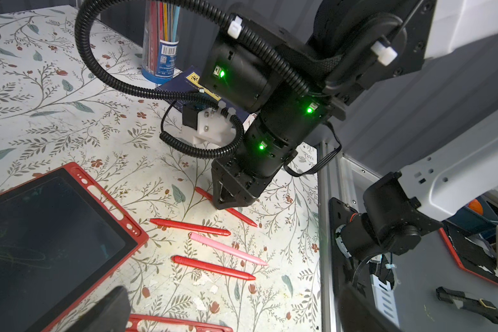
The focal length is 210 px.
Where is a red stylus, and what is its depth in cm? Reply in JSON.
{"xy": [182, 260], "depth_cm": 26.4}
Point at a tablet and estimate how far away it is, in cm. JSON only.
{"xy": [25, 251], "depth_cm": 21.0}
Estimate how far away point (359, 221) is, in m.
0.36
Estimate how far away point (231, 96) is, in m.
0.18
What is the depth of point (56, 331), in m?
0.19
